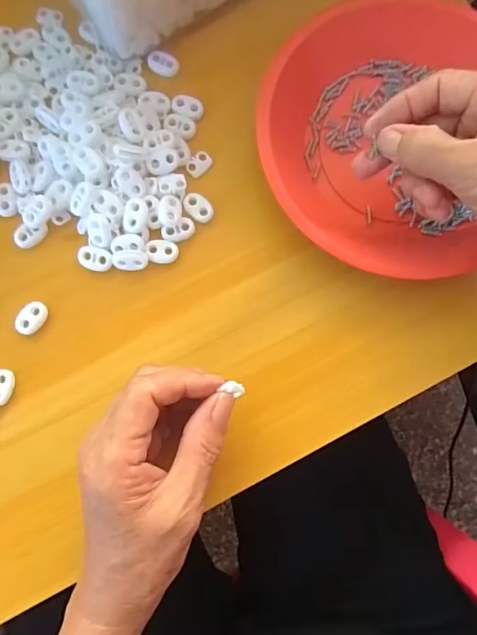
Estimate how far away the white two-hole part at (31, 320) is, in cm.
29.5
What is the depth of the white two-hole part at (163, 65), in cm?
32.0
